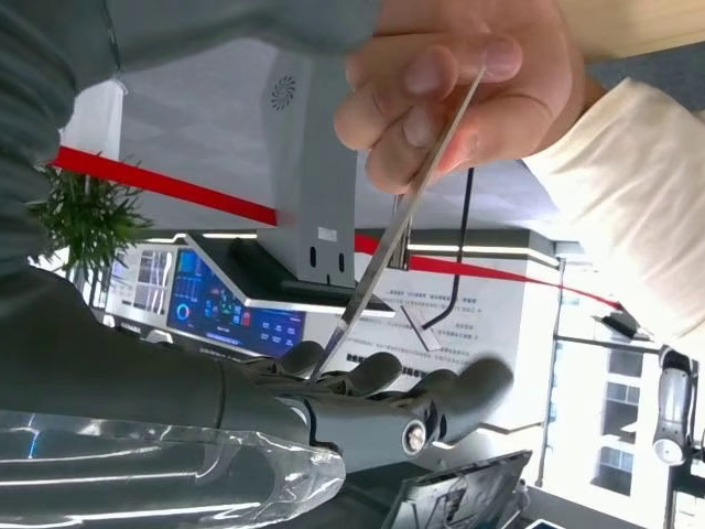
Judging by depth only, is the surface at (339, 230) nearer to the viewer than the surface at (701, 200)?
no
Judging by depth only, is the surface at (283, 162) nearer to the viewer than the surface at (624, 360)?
yes
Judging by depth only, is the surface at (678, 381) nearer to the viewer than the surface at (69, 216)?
yes
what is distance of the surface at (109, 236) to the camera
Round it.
about 8 ft
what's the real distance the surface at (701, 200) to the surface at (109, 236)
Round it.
about 9 ft
